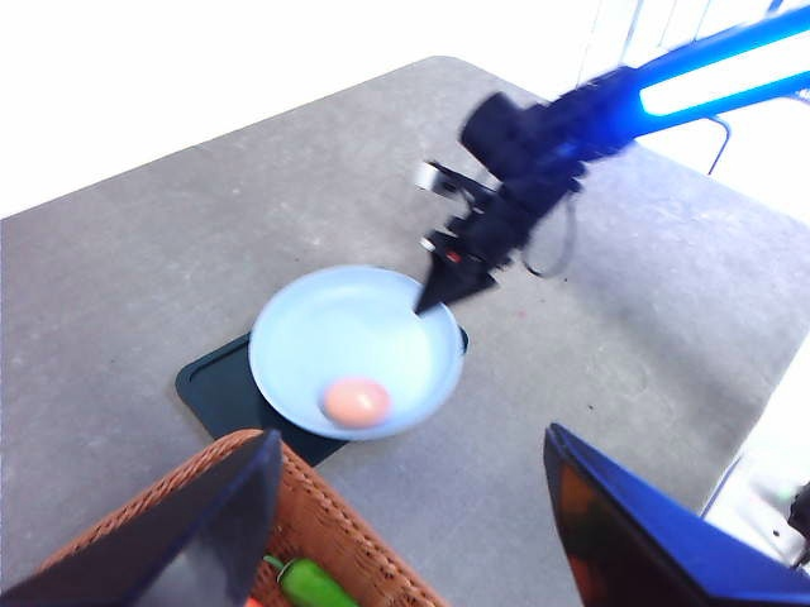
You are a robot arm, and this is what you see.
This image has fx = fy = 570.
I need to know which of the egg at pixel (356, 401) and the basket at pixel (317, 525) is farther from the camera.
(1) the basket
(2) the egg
2
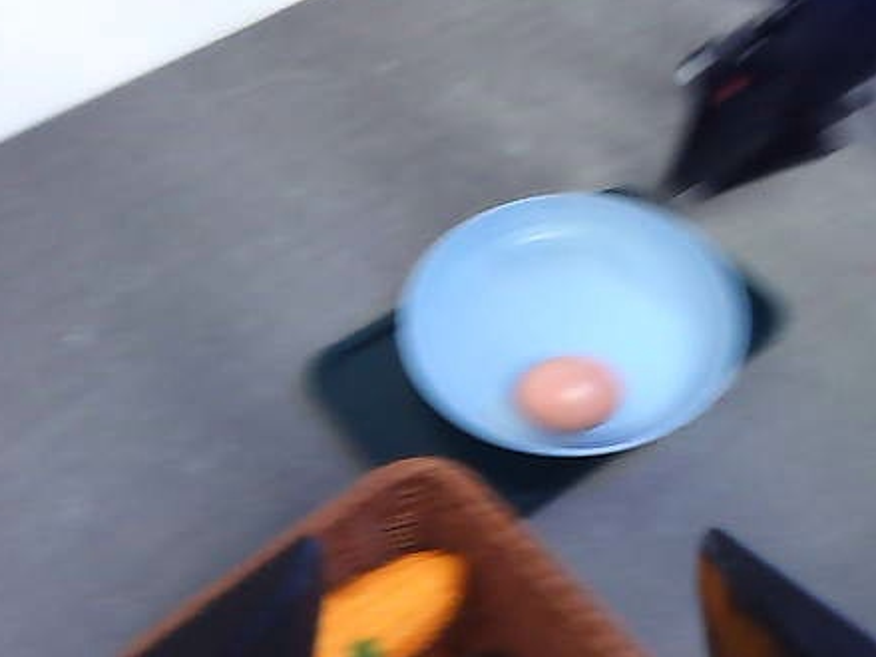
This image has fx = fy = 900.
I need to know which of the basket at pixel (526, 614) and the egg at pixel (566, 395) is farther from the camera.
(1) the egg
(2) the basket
1
